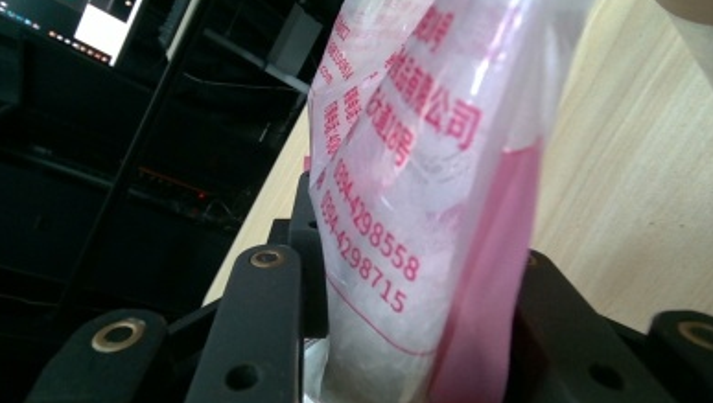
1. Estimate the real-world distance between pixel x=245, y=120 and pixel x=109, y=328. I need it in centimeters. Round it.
approx 210 cm
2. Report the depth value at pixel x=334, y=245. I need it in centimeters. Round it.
I'd say 8 cm.
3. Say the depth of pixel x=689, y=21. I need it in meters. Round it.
I'd estimate 0.11 m.
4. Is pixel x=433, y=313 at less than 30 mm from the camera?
No
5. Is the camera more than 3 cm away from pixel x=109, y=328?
Yes
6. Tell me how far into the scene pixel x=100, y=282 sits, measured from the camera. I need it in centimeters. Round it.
It's roughly 127 cm from the lens.
